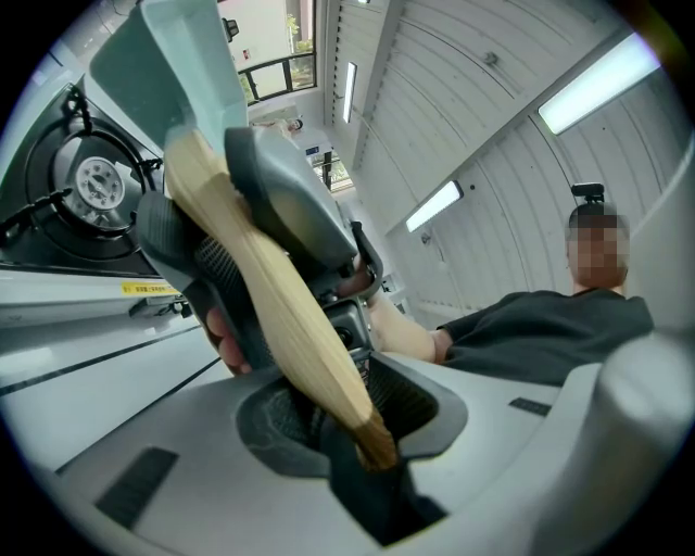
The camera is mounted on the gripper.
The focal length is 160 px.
The distance between the lens and the spot at pixel [365, 126] is 222 centimeters.
The distance from the camera to the handle near [285, 315] is 6 centimeters.
The camera sees the spot at pixel [406, 129] at a depth of 168 centimeters.
The spot at pixel [397, 261] sits 338 centimeters from the camera.
